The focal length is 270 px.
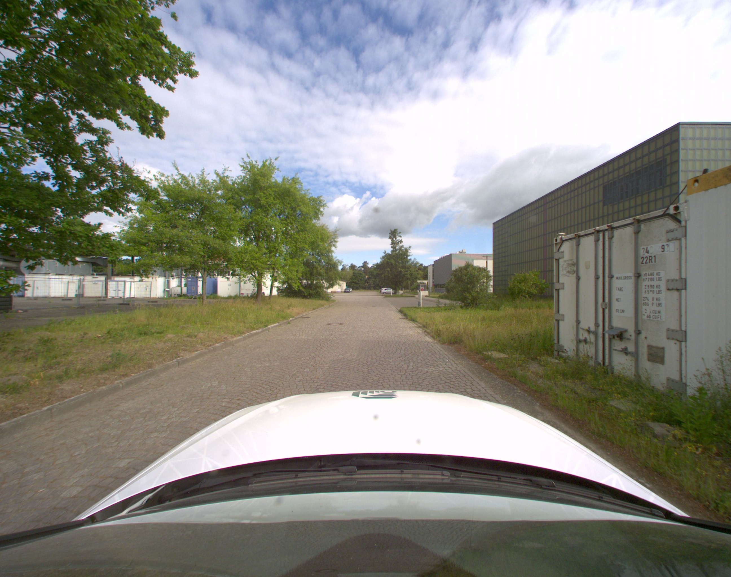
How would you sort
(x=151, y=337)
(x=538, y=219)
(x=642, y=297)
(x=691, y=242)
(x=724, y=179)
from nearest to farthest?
(x=724, y=179) → (x=691, y=242) → (x=642, y=297) → (x=151, y=337) → (x=538, y=219)

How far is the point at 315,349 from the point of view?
22.7 ft

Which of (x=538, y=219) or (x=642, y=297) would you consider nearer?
(x=642, y=297)

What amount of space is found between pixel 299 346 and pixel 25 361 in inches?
195

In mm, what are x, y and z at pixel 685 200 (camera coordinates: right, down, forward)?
(3843, -1040, 3341)

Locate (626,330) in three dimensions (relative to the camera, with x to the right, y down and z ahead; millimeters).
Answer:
(3908, 651, 4184)

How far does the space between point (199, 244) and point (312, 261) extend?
11956mm

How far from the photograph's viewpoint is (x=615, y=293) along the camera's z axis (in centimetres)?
437

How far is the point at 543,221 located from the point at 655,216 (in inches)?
1068

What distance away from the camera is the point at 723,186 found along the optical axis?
300cm

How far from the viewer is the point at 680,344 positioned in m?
3.39

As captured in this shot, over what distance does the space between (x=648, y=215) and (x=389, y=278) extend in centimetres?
5132

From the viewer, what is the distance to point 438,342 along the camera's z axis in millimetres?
7896

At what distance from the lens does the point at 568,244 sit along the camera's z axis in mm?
5443

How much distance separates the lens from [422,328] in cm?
1075

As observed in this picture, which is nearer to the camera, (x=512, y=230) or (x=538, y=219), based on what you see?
(x=538, y=219)

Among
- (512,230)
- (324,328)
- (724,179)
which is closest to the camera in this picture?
(724,179)

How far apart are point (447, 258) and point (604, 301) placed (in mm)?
58774

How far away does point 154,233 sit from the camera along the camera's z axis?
12.9 m

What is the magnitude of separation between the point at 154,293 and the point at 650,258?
45111 millimetres

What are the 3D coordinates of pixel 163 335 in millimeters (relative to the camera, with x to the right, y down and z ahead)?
(-5465, 1276, 7238)

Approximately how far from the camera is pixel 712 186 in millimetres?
3062
